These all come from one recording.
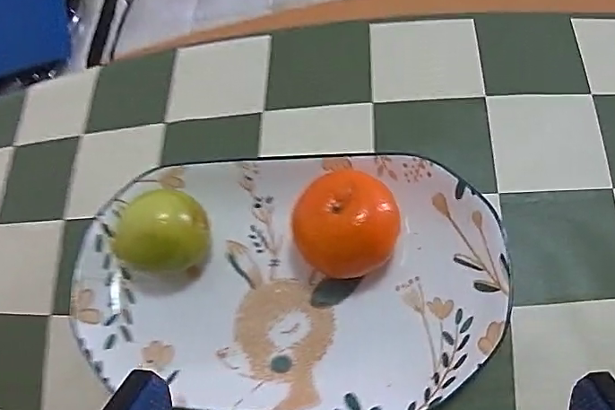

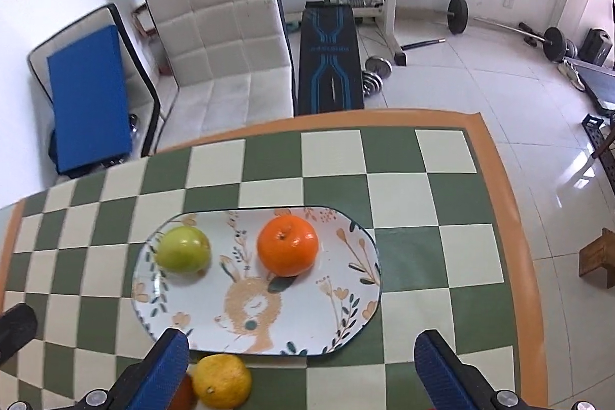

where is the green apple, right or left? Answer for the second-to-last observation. Left.
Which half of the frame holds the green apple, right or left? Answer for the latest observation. Left.
